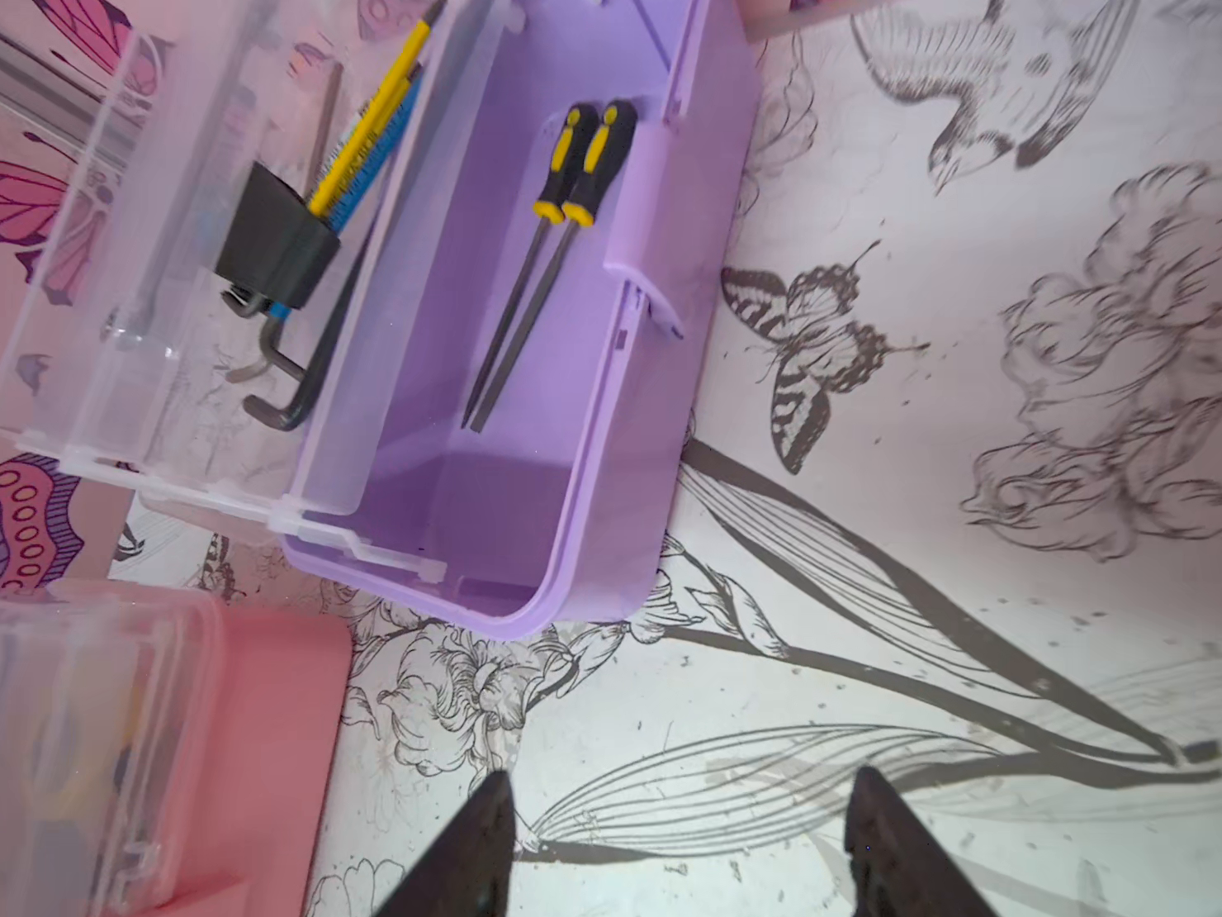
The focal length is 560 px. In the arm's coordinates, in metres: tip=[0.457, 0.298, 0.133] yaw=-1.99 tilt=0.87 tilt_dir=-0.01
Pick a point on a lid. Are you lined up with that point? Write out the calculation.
Lid: at (52, 731)
Going straight down, the gripper lands at: (821, 744)
Error right in the picture ≈ -0.265 m
Error up in the picture ≈ -0.002 m
Picture right, in the arm's axes = (cos(yaw), sin(yaw)) = (cos(-1.99), sin(-1.99)) = (-0.407, -0.913)
Picture up, in the arm's axes = (-sin(yaw), cos(yaw)) = (0.913, -0.407)
Move = error right · picture right + error up · picture up = -0.265 · (-0.407, -0.913) + (-0.002) · (0.913, -0.407) = (0.106, 0.243) m
New position = tip + move = (0.457, 0.298) + (0.106, 0.243) = (0.563, 0.541) m
Length of the move = √(0.106² + 0.243²) = 0.265 m
Lined up (within 0.02 m)? 0.265 ≥ 0.02, so no
